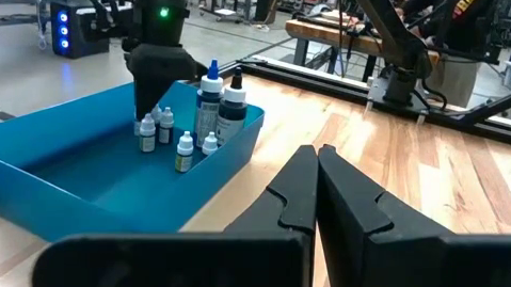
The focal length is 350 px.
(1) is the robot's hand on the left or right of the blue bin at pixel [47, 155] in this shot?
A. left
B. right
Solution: B
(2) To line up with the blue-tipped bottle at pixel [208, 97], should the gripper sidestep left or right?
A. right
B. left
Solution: B
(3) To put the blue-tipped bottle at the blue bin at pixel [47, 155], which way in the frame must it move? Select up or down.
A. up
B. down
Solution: B
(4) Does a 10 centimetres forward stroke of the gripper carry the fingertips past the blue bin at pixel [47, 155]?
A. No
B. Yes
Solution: A
